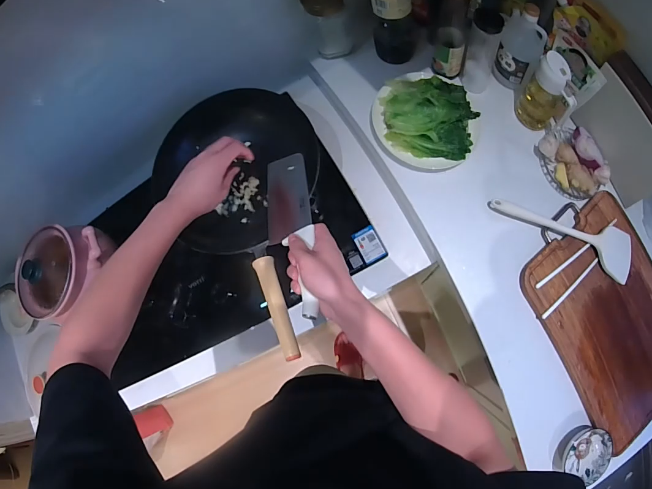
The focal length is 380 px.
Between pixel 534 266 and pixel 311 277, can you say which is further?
pixel 534 266

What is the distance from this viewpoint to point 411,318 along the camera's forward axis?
4.694ft

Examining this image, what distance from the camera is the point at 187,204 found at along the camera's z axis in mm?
474

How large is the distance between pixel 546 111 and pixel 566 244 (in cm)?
24.6

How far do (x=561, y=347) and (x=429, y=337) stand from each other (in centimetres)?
85.1

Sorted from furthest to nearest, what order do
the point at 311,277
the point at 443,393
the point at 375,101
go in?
the point at 375,101 → the point at 311,277 → the point at 443,393

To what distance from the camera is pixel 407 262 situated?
0.72 meters

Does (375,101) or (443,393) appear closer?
(443,393)

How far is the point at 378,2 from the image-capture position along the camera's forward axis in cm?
56.2

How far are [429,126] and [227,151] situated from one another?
1.150 feet

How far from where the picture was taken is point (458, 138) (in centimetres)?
63.4

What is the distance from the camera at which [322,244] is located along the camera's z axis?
1.597 feet

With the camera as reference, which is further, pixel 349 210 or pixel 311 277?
pixel 349 210

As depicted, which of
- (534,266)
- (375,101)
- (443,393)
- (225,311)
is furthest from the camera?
(225,311)

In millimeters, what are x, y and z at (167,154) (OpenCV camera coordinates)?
(-296, -180, 669)

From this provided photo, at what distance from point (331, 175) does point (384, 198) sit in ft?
0.39

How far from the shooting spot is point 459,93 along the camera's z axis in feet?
2.14

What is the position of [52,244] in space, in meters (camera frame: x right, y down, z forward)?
(-0.509, -0.011, 0.581)

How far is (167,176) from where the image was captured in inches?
26.15

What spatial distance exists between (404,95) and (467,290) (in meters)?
0.36

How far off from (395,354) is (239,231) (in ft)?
1.30

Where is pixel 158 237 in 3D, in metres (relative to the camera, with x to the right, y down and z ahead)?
(-0.205, -0.011, 0.437)

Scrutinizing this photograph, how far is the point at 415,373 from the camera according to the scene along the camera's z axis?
389 mm
